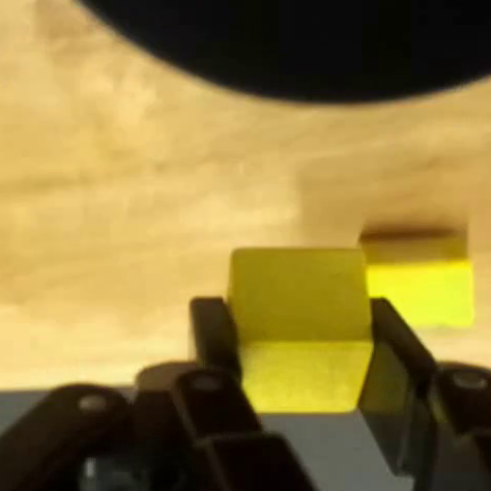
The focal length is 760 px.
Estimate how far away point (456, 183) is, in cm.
29.8
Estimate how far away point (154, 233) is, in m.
0.334
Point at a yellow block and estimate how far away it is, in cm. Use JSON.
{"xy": [298, 300], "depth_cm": 16.2}
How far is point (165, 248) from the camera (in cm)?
34.0
